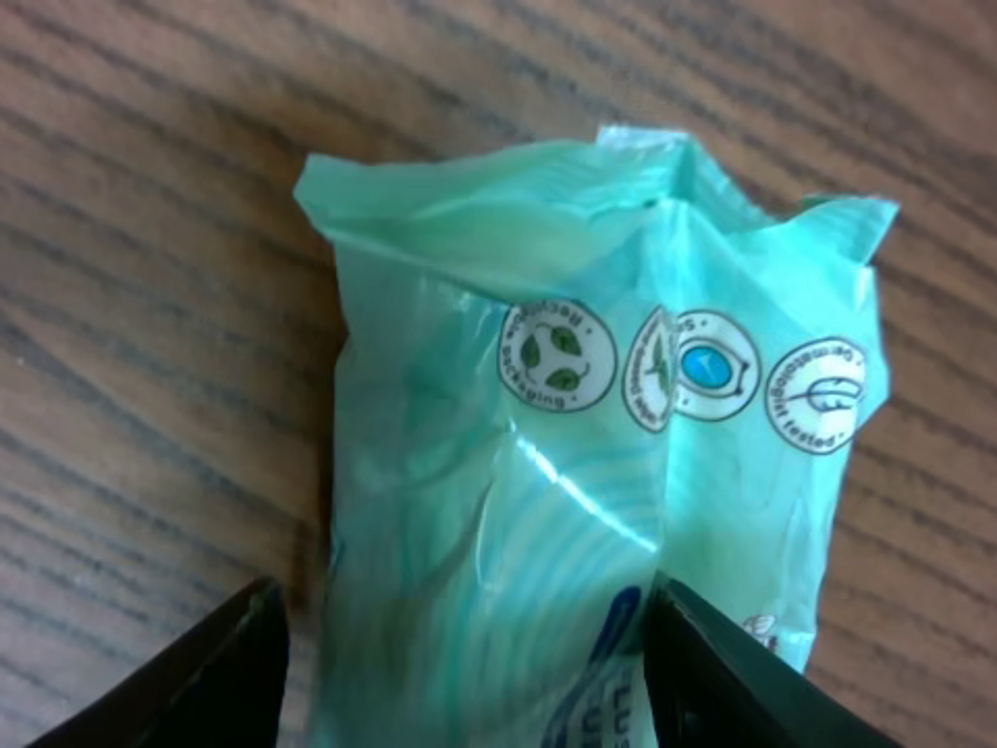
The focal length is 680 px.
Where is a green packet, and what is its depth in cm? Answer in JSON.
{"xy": [615, 372], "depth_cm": 8.1}
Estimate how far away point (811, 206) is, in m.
0.104
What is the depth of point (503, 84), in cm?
9.5
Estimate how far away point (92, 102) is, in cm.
8.8
